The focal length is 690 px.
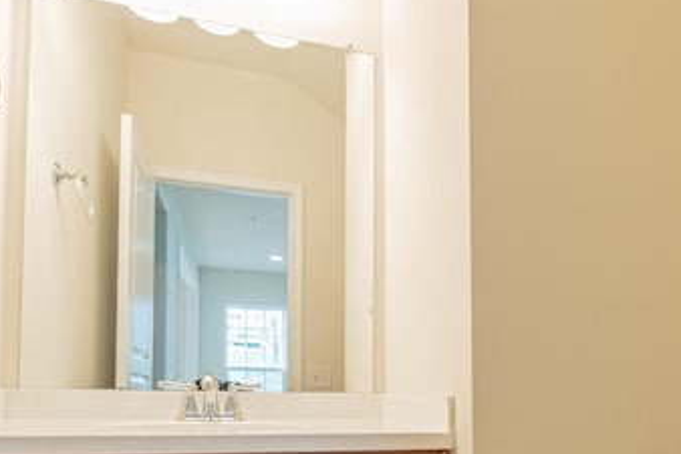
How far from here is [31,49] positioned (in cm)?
185

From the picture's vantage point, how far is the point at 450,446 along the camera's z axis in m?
1.34

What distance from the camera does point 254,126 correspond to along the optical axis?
6.46ft

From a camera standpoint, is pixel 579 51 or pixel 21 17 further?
pixel 21 17

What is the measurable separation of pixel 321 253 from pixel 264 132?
366mm

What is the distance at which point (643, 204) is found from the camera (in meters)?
1.46

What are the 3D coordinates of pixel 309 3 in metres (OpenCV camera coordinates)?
(-0.08, -0.63, 2.05)

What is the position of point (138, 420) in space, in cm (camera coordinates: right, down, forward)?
(-48, 47, 171)

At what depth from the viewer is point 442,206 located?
59.4 inches

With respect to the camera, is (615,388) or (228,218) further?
(228,218)

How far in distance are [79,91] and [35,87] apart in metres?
0.10

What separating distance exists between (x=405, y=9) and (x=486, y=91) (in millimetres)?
576

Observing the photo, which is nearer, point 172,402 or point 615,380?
point 615,380

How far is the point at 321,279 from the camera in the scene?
1.93 m

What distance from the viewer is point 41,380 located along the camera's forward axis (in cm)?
169

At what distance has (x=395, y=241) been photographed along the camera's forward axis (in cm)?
184

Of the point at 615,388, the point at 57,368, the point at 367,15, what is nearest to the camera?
the point at 615,388

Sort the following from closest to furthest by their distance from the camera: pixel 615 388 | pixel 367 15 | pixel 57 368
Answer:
pixel 615 388 → pixel 57 368 → pixel 367 15

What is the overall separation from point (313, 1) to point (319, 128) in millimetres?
363

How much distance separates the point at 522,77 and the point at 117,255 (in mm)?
1091

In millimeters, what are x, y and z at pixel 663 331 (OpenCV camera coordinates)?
(716, 230, 1422)

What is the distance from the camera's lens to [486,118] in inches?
54.5

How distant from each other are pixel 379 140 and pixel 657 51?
79 centimetres
